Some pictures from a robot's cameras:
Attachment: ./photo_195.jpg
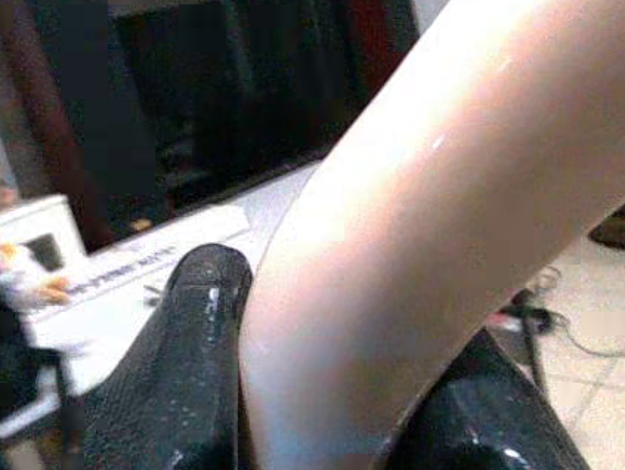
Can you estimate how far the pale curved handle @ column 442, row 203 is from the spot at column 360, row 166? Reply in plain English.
Measured point to point, the spot at column 360, row 166 and the pale curved handle @ column 442, row 203 are 0.009 meters apart.

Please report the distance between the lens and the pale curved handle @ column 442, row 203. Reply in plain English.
In this image, the depth of the pale curved handle @ column 442, row 203 is roughly 0.058 meters.

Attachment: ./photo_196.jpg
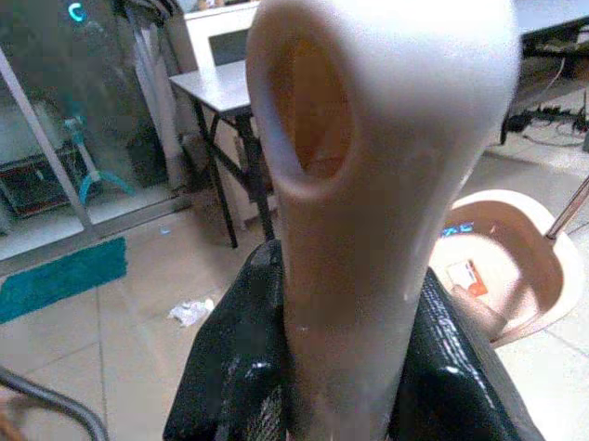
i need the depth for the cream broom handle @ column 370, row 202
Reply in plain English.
The estimated depth of the cream broom handle @ column 370, row 202 from the camera is 0.055 meters.

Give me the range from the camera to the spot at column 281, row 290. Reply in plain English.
Relative to the camera, the spot at column 281, row 290 sits at a depth of 0.063 meters.

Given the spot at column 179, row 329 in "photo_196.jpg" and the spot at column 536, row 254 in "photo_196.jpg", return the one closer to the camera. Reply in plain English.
Between the spot at column 179, row 329 in "photo_196.jpg" and the spot at column 536, row 254 in "photo_196.jpg", the one closer to the camera is the spot at column 536, row 254 in "photo_196.jpg".

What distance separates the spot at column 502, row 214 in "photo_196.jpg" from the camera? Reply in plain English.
The spot at column 502, row 214 in "photo_196.jpg" has a depth from the camera of 0.609 meters.

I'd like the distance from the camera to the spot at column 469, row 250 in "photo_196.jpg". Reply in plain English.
In camera coordinates, the spot at column 469, row 250 in "photo_196.jpg" has a depth of 0.643 meters.

